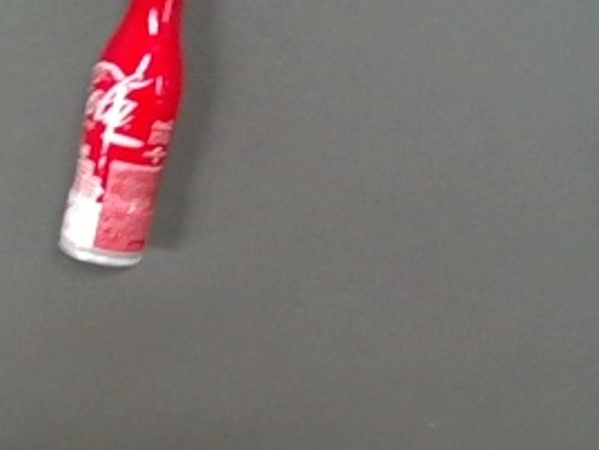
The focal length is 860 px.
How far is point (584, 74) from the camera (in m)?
0.53
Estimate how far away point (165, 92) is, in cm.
47.8
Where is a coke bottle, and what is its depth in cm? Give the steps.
Position in the image: (134, 92)
Endpoints: (90, 94), (177, 112)
Size in pixels = √((177 - 90)² + (112 - 94)²) = 89 px
True size ≈ 4.9 cm
Distance from the camera = focal length · true size / size in pixels = 860 · 4.9 / 89 = 47.3 cm
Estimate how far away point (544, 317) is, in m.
0.58
